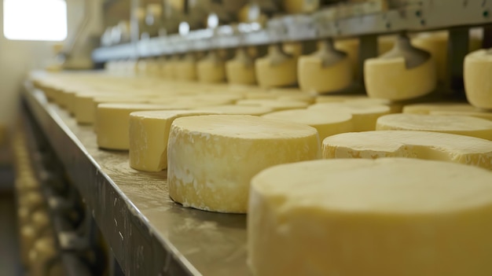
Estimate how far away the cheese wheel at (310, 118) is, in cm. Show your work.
Edge pixels: (262, 116), (352, 123)
True size ~ 17.7 cm
Apparent size = sqrt((352 - 262)**2 + (123 - 116)**2) = 90 px
Focal length ~ 510 px
Distance from the camera = focal length * true size / apparent size = 510 * 17.7 / 90 = 100.3 cm
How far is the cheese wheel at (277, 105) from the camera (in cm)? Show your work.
Edge pixels: (236, 103), (307, 106)
True size ~ 19.7 cm
Apparent size = sqrt((307 - 236)**2 + (106 - 103)**2) = 71 px
Distance from the camera = focal length * true size / apparent size = 510 * 19.7 / 71 = 141.5 cm
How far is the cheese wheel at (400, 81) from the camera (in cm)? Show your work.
Edge pixels: (364, 80), (435, 77)
True size ~ 20.6 cm
Apparent size = sqrt((435 - 364)**2 + (80 - 77)**2) = 71 px
Distance from the camera = focal length * true size / apparent size = 510 * 20.6 / 71 = 148.0 cm
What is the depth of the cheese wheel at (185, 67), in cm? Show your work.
Edge pixels: (187, 54), (187, 80)
True size ~ 18.8 cm
Apparent size = 80 - 54 = 26 px
Distance from the camera = focal length * true size / apparent size = 510 * 18.8 / 26 = 368.8 cm
